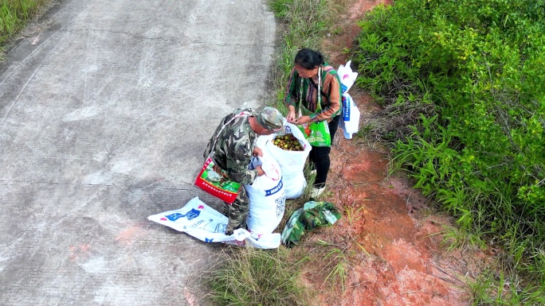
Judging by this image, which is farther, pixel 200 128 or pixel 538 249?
pixel 200 128

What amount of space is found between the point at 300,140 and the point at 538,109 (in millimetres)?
1995

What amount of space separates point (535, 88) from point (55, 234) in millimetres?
4184

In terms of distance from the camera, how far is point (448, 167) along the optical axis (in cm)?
407

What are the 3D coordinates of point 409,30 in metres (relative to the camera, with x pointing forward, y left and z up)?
(5.32, -1.60, 1.44)

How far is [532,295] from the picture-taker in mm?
3316

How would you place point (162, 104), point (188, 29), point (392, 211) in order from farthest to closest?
point (188, 29) → point (162, 104) → point (392, 211)

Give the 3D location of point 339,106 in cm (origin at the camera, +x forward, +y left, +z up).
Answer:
(349, -51, 36)

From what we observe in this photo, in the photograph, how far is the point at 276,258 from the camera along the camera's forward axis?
341cm

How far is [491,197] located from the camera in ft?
13.1

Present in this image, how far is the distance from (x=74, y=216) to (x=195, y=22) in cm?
351

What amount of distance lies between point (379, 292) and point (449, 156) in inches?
56.8

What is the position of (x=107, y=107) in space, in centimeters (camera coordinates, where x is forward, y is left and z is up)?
(482, 175, 48)

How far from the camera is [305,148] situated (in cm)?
362

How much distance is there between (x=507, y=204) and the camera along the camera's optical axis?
3832mm

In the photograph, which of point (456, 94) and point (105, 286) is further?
point (456, 94)

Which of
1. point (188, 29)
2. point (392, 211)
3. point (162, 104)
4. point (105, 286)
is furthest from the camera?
point (188, 29)

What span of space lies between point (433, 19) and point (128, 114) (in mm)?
3427

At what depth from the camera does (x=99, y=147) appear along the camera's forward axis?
438cm

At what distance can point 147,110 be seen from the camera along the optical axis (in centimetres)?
485

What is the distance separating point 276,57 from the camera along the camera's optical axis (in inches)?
224

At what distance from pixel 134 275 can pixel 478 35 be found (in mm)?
4202

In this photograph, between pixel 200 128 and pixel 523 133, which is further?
pixel 200 128
